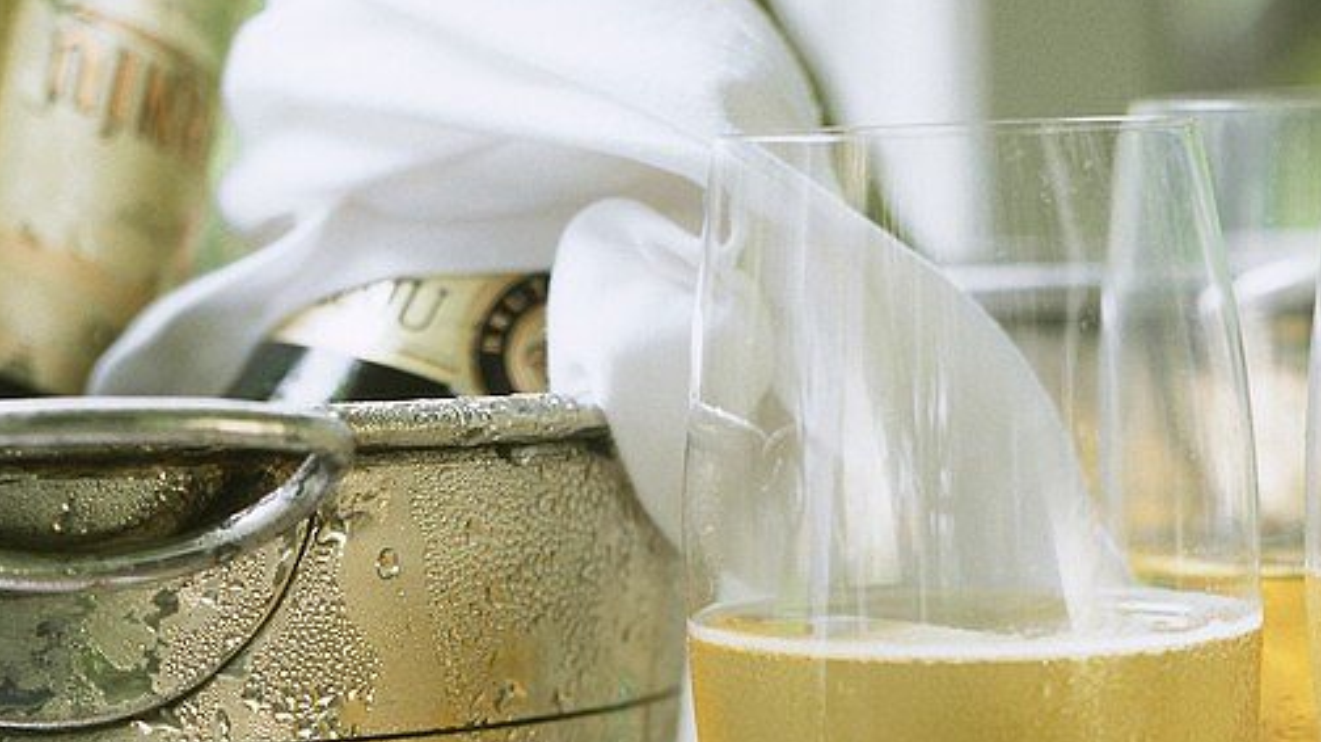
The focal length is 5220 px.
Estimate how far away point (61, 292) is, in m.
0.670
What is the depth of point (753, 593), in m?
0.572
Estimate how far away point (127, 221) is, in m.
0.679
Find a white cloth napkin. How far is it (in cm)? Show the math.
Pixel: (604, 195)
Edge pixels: (258, 22), (1115, 565)
Apparent size = √((1115 − 258)² + (565 − 22)²) = 1015 px
True size ≈ 12.4 cm
Depth = focal length × true size ÷ apparent size = 5220 × 12.4 ÷ 1015 = 63.8 cm
